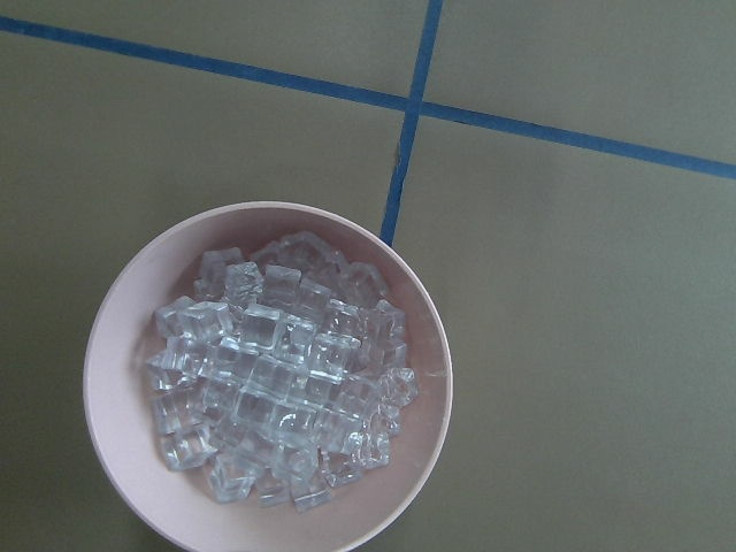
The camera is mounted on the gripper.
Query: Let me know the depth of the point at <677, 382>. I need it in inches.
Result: 15.3 in
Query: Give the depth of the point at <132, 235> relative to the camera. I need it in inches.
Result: 15.2 in
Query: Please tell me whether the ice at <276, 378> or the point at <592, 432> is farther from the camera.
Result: The point at <592, 432>
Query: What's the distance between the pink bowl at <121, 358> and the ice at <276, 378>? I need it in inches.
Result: 3.6 in
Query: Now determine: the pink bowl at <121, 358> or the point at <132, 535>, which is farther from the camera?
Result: The point at <132, 535>
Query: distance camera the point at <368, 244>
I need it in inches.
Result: 11.9 in
